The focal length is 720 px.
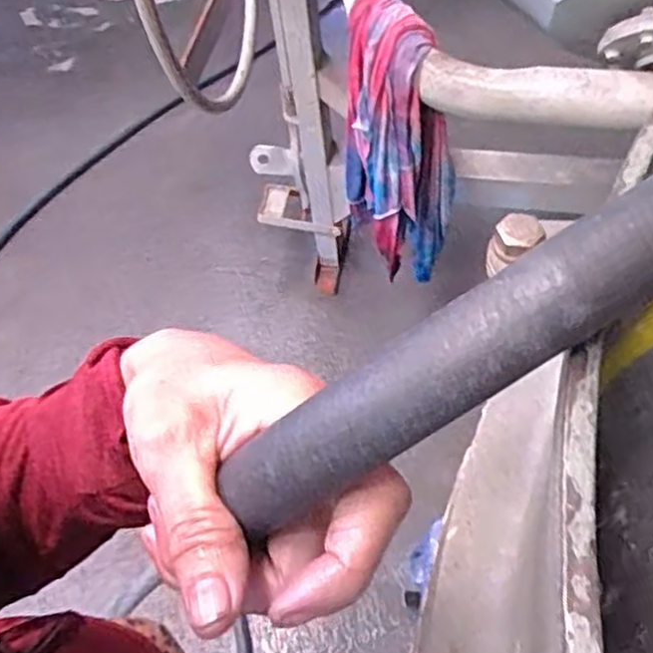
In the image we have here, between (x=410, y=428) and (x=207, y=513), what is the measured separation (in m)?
0.067

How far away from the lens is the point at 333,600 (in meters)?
0.192

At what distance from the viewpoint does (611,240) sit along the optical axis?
16.4cm

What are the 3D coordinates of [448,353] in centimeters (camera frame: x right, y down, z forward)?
(2.8, 0.6, 16.8)

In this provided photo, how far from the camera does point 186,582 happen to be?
20.1 cm

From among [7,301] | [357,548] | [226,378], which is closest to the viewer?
[357,548]

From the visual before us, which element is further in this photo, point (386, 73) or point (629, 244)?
point (386, 73)

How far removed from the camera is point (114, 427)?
0.956 feet

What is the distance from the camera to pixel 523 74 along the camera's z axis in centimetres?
96.7

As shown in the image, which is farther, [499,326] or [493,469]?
[493,469]

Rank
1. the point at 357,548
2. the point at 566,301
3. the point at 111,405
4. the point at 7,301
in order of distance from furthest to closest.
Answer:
the point at 7,301
the point at 111,405
the point at 357,548
the point at 566,301

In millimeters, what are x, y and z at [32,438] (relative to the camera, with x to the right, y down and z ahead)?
(-125, 46, 331)

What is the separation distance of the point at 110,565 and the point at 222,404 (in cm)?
76.0

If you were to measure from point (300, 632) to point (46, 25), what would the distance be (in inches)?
81.36

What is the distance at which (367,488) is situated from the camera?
7.78 inches

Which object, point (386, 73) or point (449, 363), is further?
point (386, 73)

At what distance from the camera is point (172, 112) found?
2132 mm

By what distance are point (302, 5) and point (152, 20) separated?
0.335 m

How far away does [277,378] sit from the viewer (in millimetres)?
219

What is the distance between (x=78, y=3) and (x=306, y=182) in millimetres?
1479

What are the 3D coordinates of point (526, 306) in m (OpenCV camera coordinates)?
(0.046, -0.005, 0.163)

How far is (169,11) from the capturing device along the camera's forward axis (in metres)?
2.486
